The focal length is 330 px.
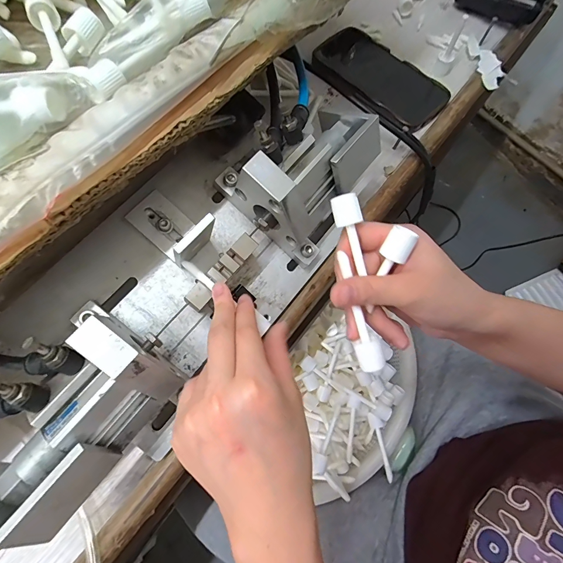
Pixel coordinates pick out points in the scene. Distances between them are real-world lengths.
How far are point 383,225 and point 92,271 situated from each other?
22.5cm

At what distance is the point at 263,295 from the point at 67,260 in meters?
0.16

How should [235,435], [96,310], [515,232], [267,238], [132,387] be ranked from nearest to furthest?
1. [235,435]
2. [132,387]
3. [96,310]
4. [267,238]
5. [515,232]

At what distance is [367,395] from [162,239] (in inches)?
13.65

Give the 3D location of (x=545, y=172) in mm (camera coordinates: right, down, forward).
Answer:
(980, -406, 1233)

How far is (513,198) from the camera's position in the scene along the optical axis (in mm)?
1271

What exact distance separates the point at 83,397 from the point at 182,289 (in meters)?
0.11

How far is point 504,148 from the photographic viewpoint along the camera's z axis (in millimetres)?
1331

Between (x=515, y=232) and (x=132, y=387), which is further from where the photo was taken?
(x=515, y=232)

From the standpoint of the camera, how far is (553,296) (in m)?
1.12

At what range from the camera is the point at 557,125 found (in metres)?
1.12

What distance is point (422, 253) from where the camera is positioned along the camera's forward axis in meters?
0.22

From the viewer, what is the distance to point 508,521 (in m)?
0.24

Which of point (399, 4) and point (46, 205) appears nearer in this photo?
point (46, 205)

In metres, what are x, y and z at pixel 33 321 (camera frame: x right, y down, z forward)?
(-0.183, 0.030, 0.245)

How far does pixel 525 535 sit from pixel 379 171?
33.5 cm

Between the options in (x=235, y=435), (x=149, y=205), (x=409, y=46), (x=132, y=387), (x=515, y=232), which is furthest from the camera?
(x=515, y=232)

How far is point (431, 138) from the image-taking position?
0.38 metres

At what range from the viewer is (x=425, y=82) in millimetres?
410

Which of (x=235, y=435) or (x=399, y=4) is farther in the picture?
(x=399, y=4)

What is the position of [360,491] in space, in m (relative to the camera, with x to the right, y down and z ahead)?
(0.097, 0.258, 0.408)

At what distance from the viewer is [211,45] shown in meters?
0.21

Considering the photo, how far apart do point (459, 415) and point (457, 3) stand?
1.834ft
